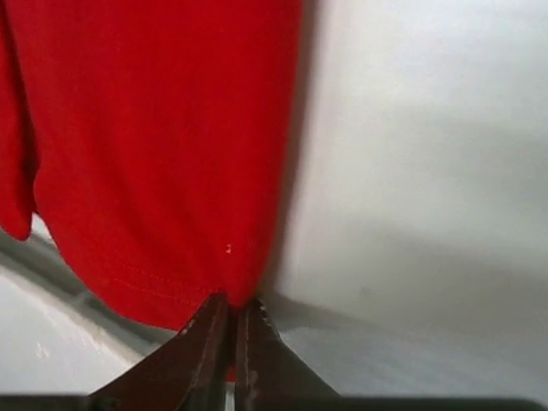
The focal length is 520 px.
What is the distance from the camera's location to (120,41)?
133 mm

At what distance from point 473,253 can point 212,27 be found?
70 millimetres

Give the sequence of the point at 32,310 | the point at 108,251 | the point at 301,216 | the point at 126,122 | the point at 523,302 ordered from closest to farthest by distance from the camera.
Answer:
the point at 523,302, the point at 301,216, the point at 126,122, the point at 108,251, the point at 32,310

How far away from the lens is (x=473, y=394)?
11.3 centimetres

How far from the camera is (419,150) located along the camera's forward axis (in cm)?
9.7

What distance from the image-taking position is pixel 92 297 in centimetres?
22.1

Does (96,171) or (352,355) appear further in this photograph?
(96,171)

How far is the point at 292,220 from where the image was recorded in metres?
0.124

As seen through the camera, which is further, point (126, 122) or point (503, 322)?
point (126, 122)

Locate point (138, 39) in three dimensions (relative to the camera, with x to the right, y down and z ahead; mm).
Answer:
(-33, -40, 128)

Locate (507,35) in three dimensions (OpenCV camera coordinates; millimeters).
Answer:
(35, -25, 80)

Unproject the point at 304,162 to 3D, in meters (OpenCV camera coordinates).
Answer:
(0.006, -0.009, 0.114)

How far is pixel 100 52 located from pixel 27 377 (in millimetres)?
234

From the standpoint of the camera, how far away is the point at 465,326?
0.107 m

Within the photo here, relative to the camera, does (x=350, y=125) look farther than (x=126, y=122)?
No

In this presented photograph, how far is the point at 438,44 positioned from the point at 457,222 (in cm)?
3.2

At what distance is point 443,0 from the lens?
8.4cm

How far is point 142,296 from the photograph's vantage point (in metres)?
0.167

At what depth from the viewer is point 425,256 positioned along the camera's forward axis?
106mm

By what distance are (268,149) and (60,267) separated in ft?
0.499

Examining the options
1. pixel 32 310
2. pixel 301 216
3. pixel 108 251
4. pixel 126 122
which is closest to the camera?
pixel 301 216

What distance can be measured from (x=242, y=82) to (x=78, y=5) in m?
0.056

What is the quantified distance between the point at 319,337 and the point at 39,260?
156 mm
